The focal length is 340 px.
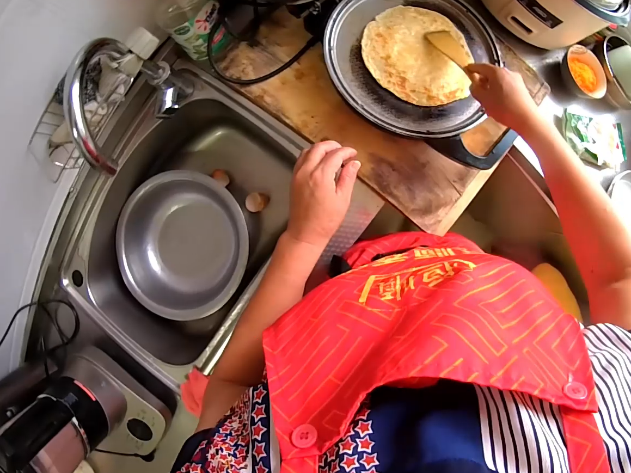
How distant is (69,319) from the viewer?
0.621 metres

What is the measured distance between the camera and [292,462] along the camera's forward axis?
0.538 ft

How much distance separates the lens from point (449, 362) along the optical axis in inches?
5.74

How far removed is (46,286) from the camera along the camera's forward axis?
59.1cm

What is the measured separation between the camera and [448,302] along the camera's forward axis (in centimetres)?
19.4

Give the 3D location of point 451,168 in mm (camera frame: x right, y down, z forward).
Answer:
(235, -123, 546)

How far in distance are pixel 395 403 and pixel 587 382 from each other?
0.125 meters

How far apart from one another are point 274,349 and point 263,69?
476 mm

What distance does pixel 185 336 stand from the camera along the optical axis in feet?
2.441

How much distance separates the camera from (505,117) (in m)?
0.347

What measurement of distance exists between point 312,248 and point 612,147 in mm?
710

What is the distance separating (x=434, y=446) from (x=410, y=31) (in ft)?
1.873

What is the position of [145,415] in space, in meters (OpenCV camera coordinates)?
(-0.363, 0.357, 0.556)

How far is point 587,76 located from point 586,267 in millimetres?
540

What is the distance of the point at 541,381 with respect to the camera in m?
0.139

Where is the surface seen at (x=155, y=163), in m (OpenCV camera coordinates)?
(-0.368, -0.173, 0.697)

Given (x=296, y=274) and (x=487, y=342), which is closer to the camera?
(x=487, y=342)

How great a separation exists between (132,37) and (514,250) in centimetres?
172.2

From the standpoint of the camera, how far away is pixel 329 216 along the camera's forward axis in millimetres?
394
